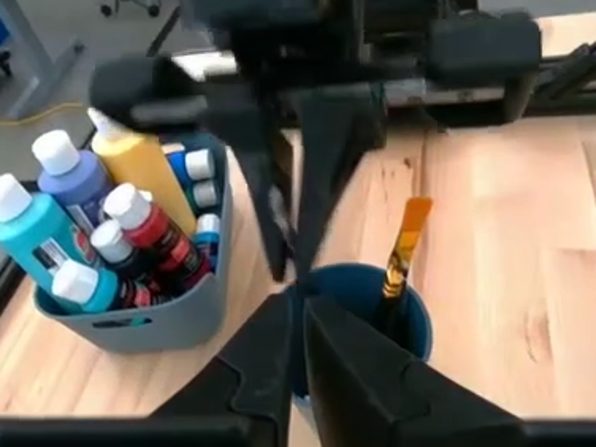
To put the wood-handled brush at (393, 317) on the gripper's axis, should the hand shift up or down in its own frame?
Down.
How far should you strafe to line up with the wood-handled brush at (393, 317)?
Right 64 millimeters.
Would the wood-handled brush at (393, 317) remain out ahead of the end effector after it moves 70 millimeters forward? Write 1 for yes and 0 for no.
1
